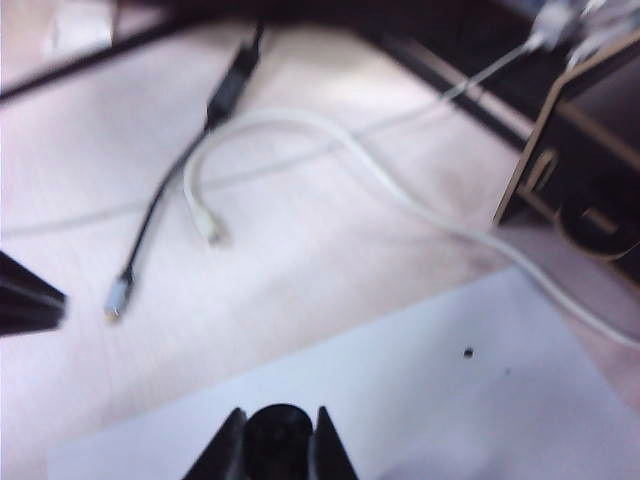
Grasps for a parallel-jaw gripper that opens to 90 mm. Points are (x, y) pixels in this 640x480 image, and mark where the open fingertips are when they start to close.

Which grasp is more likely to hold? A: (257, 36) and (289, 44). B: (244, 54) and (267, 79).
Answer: B

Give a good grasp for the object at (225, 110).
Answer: [[217, 60], [279, 84]]

